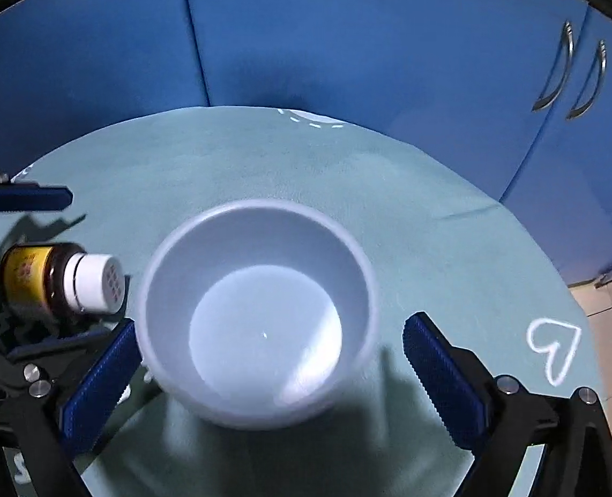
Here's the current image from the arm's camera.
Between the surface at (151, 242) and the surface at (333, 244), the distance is 115mm.
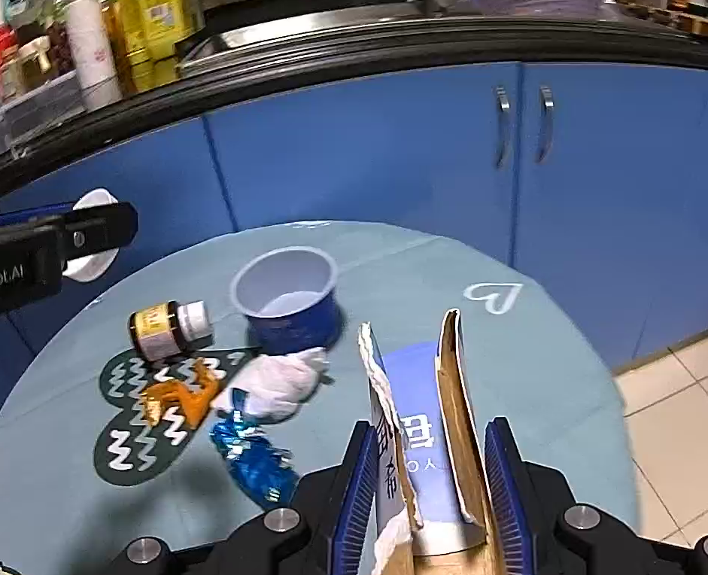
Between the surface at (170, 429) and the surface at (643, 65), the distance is 711mm.
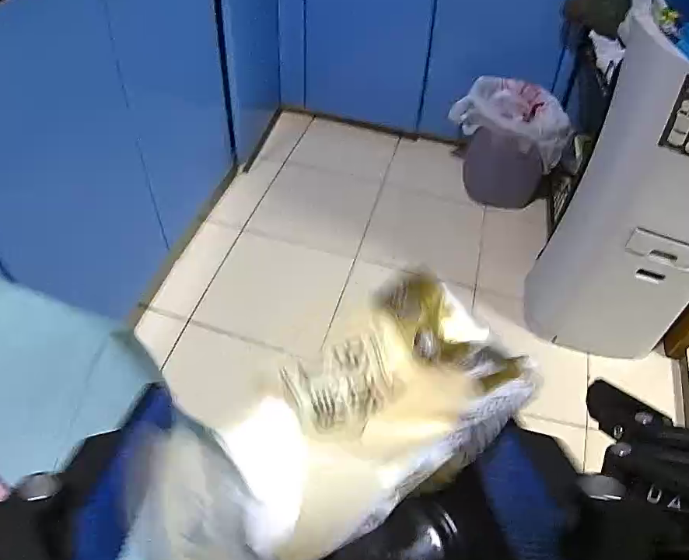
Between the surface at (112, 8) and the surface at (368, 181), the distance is 860mm.
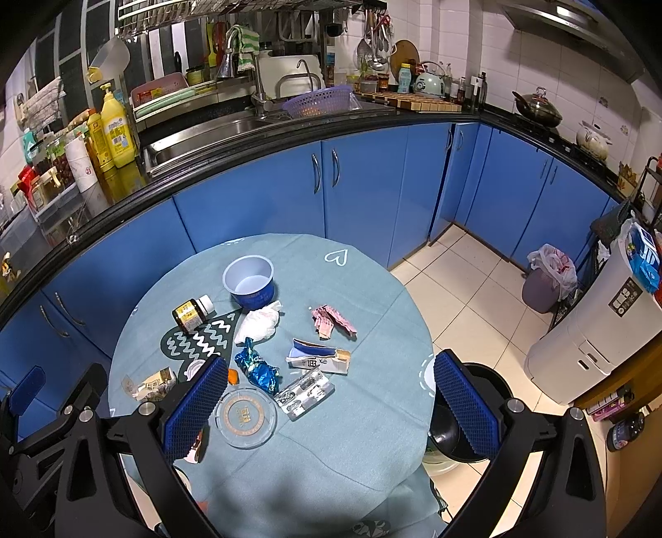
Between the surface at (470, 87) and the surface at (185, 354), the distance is 1899mm.
